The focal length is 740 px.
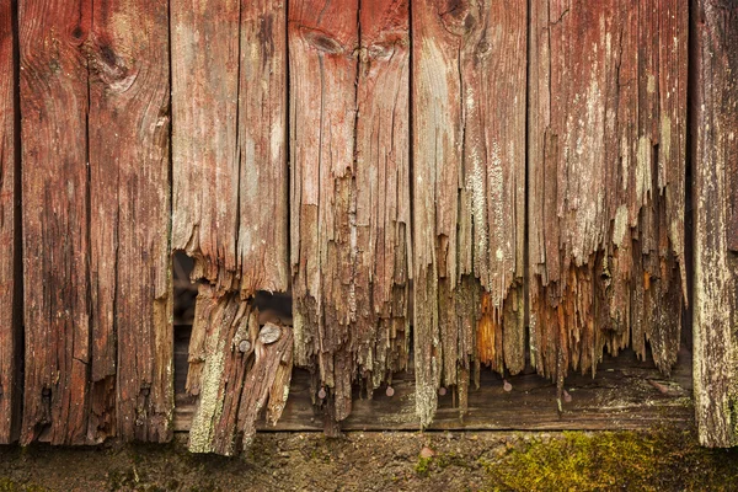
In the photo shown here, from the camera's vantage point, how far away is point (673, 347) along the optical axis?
7.37 ft

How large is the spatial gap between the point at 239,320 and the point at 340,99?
28.9 inches

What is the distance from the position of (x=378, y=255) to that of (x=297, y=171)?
0.35 m

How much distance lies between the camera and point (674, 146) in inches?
85.1

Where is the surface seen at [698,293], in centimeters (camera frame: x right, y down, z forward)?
(97, 14, 219)

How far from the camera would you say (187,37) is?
217 cm

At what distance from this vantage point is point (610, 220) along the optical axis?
7.14ft

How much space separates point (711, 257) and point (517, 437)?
2.59 feet

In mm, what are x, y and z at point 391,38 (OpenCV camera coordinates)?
(67, -606, 2162)

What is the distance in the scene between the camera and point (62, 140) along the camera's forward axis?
2.19m

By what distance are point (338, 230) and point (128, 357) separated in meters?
0.75

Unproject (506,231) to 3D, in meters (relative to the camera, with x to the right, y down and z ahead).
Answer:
(0.41, -0.04, 2.19)

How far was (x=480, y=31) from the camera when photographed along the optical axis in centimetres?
215

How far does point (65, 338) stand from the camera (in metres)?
2.24

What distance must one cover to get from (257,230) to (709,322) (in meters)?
1.36

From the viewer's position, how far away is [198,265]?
224cm

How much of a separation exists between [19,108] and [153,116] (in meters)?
0.41

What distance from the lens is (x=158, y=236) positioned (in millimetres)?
2217
